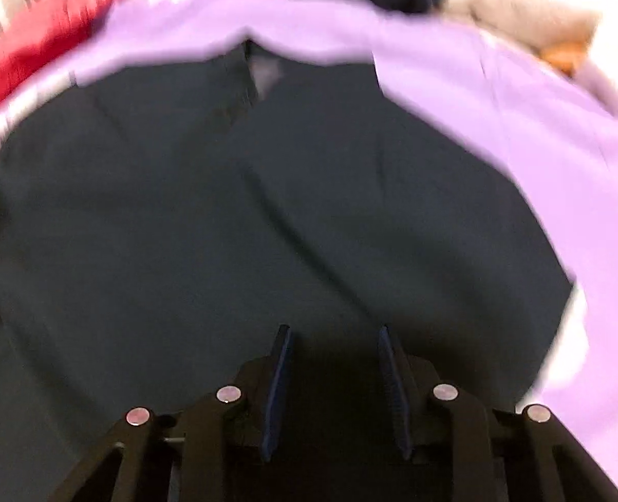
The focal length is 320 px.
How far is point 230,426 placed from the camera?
7.2cm

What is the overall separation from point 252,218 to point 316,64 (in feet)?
0.66

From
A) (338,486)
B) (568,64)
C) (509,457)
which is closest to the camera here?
(509,457)

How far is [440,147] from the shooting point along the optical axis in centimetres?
21.5

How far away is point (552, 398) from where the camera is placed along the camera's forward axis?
0.13 metres

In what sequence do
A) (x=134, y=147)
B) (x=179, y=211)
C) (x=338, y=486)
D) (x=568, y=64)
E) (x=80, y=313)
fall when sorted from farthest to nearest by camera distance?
(x=568, y=64)
(x=134, y=147)
(x=179, y=211)
(x=80, y=313)
(x=338, y=486)

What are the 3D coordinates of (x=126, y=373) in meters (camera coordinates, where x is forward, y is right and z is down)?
(0.130, -0.092, 0.060)

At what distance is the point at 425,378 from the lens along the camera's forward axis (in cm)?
8.7

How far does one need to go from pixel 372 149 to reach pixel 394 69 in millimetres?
179

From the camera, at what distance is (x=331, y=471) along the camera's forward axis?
0.11 m

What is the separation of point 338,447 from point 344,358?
4.1 centimetres

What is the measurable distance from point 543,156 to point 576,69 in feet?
0.55

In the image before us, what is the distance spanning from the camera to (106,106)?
0.26 meters

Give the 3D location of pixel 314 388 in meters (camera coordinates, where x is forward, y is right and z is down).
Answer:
(0.130, 0.001, 0.060)

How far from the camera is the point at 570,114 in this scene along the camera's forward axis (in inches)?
10.10

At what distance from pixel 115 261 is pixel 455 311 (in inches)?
7.56

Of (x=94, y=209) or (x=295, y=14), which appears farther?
(x=295, y=14)

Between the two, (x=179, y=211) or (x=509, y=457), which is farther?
(x=179, y=211)

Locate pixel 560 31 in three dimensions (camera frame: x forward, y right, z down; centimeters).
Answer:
(25.6, 34.4, -31.8)

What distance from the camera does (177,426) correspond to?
0.07m

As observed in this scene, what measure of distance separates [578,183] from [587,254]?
99 mm

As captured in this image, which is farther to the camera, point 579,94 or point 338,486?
point 579,94

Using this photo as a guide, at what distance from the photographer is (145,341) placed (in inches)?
5.51
